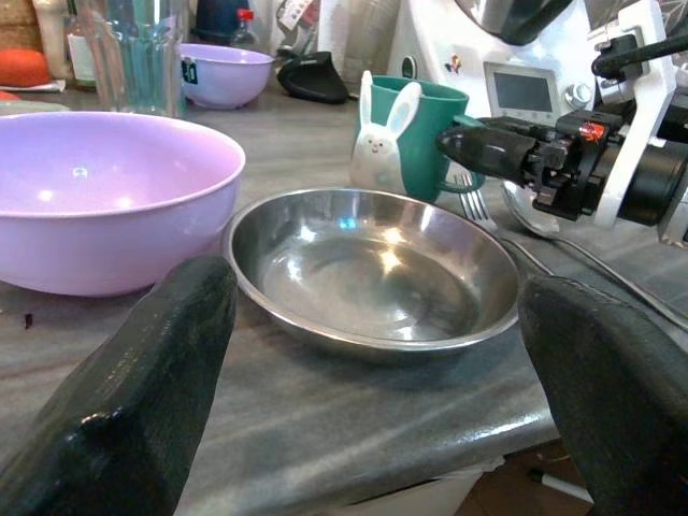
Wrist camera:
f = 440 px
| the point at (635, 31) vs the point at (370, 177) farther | The point at (370, 177). |
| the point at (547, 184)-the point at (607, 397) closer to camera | The point at (607, 397). |
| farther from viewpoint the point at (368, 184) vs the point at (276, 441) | The point at (368, 184). |
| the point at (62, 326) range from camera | 0.20 meters. |
